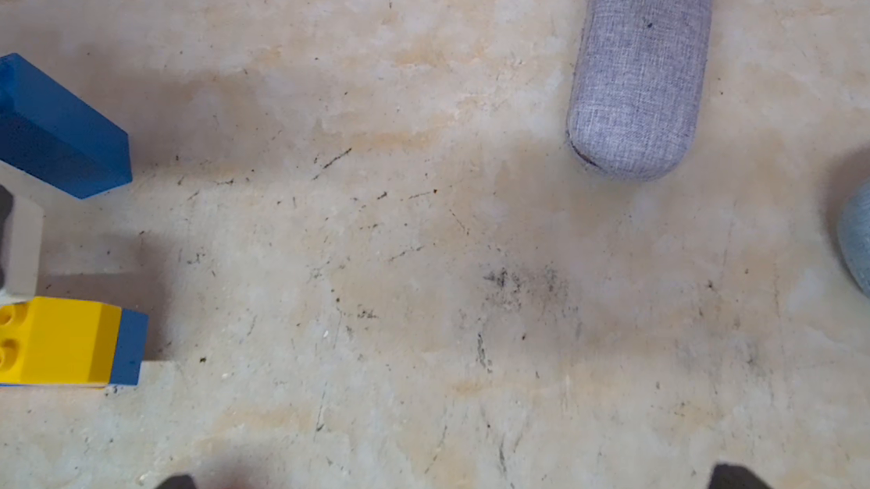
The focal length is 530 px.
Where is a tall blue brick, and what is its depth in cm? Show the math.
Location: (16, 112)
Endpoints: (19, 168), (60, 85)
Apparent size = sqrt((60 - 19)^2 + (168 - 85)^2) = 93 px
Actual size: about 4.4 cm
Depth = focal length * actual size / apparent size = 530 * 4.4 / 93 = 25.1 cm
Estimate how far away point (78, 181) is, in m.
0.292
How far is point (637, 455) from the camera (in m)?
0.240
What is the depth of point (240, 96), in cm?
32.2
